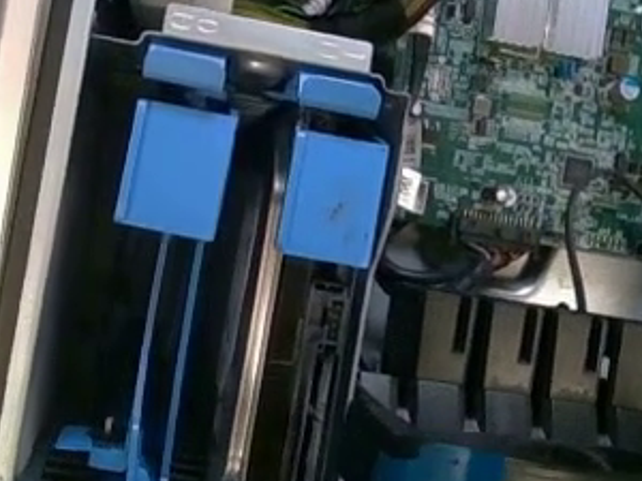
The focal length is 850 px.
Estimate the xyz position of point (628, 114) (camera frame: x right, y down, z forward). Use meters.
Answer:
(0.118, -0.049, 0.333)

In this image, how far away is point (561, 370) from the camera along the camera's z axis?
25.4 centimetres

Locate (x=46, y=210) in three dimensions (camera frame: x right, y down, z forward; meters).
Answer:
(-0.050, -0.005, 0.150)

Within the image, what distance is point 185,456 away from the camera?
214 millimetres

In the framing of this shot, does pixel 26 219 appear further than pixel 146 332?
No

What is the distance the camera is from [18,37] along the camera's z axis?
1.020 feet

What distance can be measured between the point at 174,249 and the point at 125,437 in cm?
4.7

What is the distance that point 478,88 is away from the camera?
321mm

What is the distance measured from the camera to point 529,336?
0.252 m

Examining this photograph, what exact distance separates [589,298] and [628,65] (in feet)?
0.303

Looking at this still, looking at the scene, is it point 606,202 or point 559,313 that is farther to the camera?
point 606,202

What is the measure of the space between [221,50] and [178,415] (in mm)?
94

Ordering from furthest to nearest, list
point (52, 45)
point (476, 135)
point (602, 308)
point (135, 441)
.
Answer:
point (602, 308) → point (476, 135) → point (135, 441) → point (52, 45)

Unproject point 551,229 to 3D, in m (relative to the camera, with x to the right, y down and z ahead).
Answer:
(0.087, -0.004, 0.329)

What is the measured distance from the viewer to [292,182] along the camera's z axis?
17.3 cm

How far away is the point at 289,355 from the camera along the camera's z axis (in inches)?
7.21

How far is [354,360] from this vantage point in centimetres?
18.9

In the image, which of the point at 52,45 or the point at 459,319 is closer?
the point at 52,45

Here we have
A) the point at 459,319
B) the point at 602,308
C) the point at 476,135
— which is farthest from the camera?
the point at 602,308

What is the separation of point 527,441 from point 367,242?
0.089 meters

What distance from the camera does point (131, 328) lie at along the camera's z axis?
0.204m

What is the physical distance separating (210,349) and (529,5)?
0.623 feet

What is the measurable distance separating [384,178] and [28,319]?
78 mm
